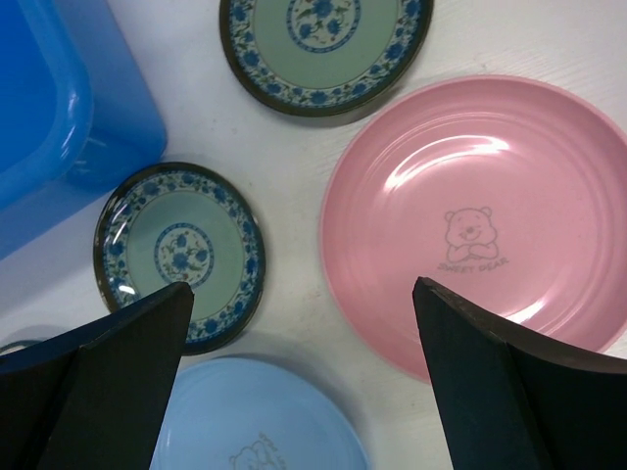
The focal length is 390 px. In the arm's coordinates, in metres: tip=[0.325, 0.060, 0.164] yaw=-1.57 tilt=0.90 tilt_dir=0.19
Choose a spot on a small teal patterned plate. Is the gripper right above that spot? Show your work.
Small teal patterned plate: pixel (174, 224)
Where the gripper would land: (353, 264)
Error right in the picture ≈ -0.142 m
Error up in the picture ≈ 0.032 m
Picture right, in the arm's axes = (cos(yaw), sin(yaw)) = (cos(-1.57), sin(-1.57)) = (0.001, -1.000)
Picture up, in the arm's axes = (-sin(yaw), cos(yaw)) = (1.000, 0.001)
Move = error right * picture right + error up * picture up = -0.142 * (0.001, -1.000) + 0.032 * (1.000, 0.001) = (0.032, 0.142) m
New position = tip + move = (0.325, 0.060) + (0.032, 0.142) = (0.357, 0.202) m
Distance to move = sqrt(0.032^2 + 0.142^2) = 0.146 m
Lined up (within 0.02 m)? 0.146 >= 0.02, so no
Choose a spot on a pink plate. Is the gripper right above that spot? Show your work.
Pink plate: pixel (484, 186)
Where the gripper would land: (353, 264)
Error right in the picture ≈ 0.090 m
Error up in the picture ≈ 0.052 m
Picture right, in the arm's axes = (cos(yaw), sin(yaw)) = (cos(-1.57), sin(-1.57)) = (0.001, -1.000)
Picture up, in the arm's axes = (-sin(yaw), cos(yaw)) = (1.000, 0.001)
Move = error right * picture right + error up * picture up = 0.090 * (0.001, -1.000) + 0.052 * (1.000, 0.001) = (0.052, -0.090) m
New position = tip + move = (0.325, 0.060) + (0.052, -0.090) = (0.377, -0.030) m
Distance to move = sqrt(0.052^2 + (-0.090)^2) = 0.104 m
Lined up (within 0.02 m)? 0.104 >= 0.02, so no
